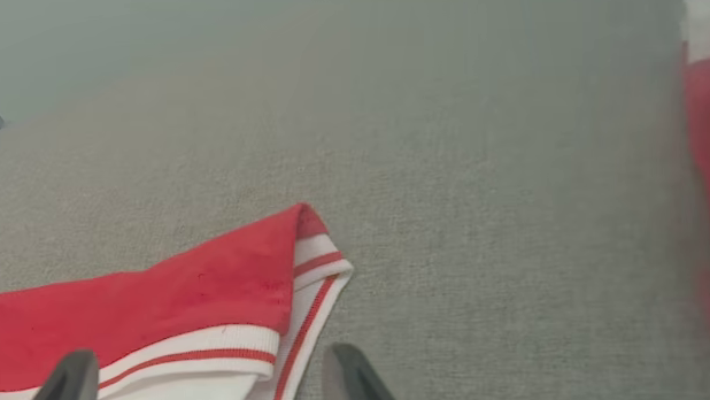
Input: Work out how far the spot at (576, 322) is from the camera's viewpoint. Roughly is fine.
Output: approx. 18cm
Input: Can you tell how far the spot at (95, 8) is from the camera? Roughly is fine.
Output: approx. 77cm
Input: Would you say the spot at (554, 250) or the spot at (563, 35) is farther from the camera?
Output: the spot at (563, 35)
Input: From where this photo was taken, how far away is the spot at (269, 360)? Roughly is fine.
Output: approx. 18cm
